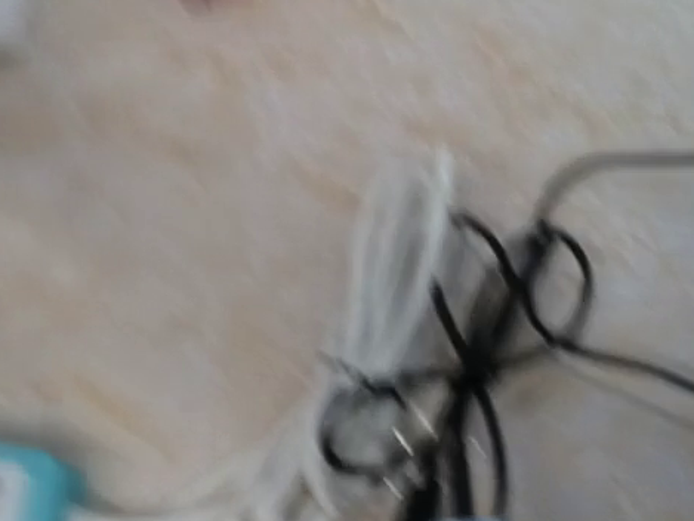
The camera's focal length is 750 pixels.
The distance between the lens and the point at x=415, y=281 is 31.0cm.
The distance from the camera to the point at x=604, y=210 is 34.8cm.
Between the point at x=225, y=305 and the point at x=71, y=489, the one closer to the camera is the point at x=71, y=489.
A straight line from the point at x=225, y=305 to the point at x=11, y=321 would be 10.6cm long.
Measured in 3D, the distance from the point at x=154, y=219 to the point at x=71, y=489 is 13.6cm.
